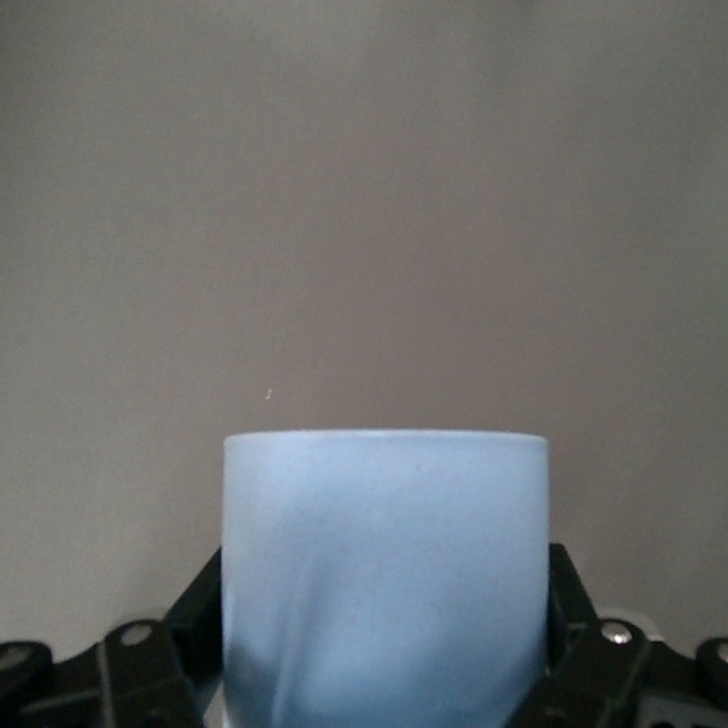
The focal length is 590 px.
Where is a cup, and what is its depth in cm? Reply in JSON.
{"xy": [387, 549], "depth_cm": 9.8}
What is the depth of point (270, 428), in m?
0.532
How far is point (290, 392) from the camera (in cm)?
52.5
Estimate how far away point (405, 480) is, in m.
0.098
